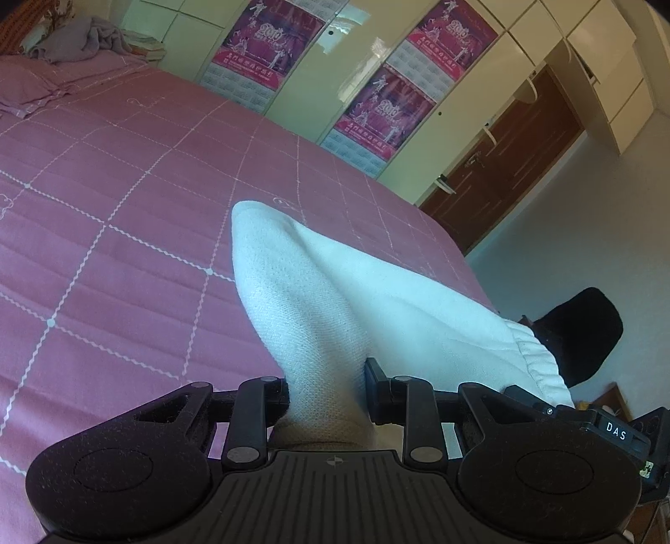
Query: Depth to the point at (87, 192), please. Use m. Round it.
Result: 0.32 m.
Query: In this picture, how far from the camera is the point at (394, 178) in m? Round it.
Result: 1.84 m.
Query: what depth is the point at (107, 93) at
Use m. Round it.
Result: 0.52 m.
